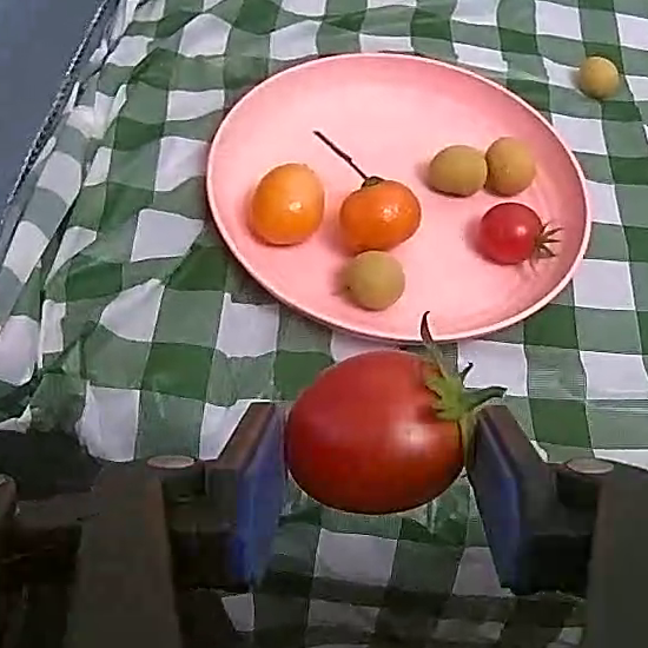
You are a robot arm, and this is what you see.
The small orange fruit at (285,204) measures 0.04m across.
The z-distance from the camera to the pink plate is 0.52m.
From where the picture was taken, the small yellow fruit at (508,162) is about 0.48m away.
